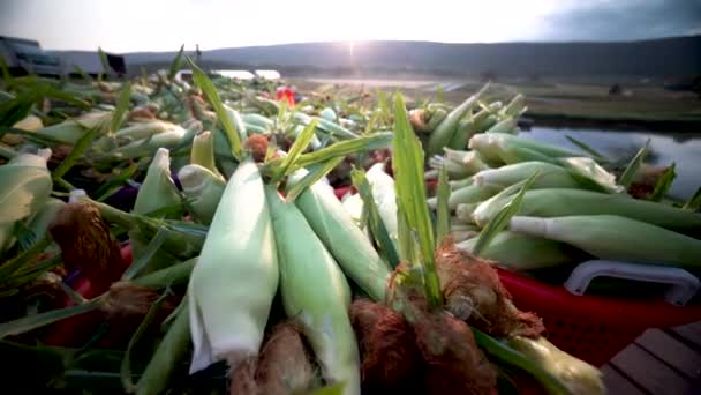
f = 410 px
The estimated depth of the green leaf at pixel [413, 195] from the camera is 41 cm.
Seen from the camera, the green corn husk at pixel [235, 275] lies at a depth of 40 cm.
The distance from the camera to the brown corn silk at pixel [481, 295] is 39 cm.
Comparing how far the spot at [343, 252] and the spot at [571, 333] are from the camera, the farther is the spot at [571, 333].
The estimated depth of the spot at [188, 246] from the camera is 50 cm.
